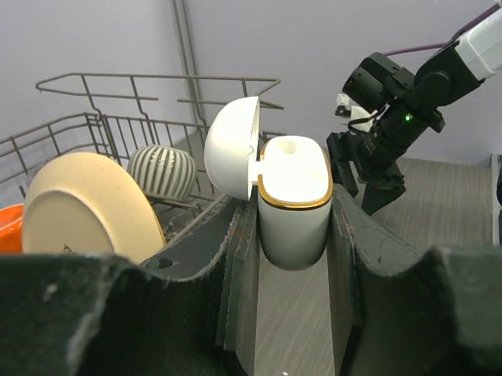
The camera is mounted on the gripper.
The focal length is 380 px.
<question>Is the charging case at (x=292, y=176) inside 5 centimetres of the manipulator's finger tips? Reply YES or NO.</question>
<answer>YES.</answer>
